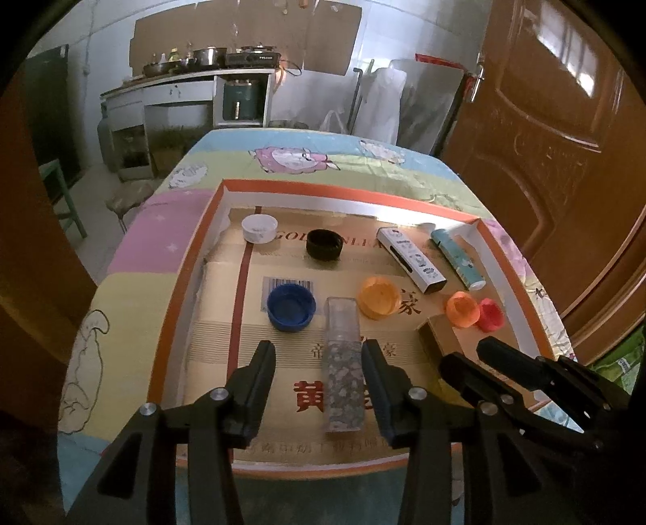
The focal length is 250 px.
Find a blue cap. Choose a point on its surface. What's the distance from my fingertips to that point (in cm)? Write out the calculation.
Where the fingertips would meet: at (319, 346), depth ≈ 13.1 cm
Blue cap: at (290, 303), depth ≈ 15.2 cm
Forward = object depth − fingertip depth = 15.2 − 13.1 = 2.1 cm
Right of the fingertips ≈ -1.8 cm
Down from the fingertips ≈ -2.2 cm
Straight-line distance = √(forward² + right² + down²) = √(2.1² + (-1.8)² + (-2.2)²) = 3.5 cm
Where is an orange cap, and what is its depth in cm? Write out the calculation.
Position in the image: (380, 298)
Edges: (362, 282), (392, 312)
Size in the image = √((392 − 362)² + (312 − 282)²) = 42 px
Actual size ≈ 3.0 cm
Distance = focal length × actual size ÷ size in the image = 250 × 3.0 ÷ 42 = 17.9 cm
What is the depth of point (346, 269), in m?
0.20
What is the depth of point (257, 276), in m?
0.17
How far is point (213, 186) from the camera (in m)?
0.26
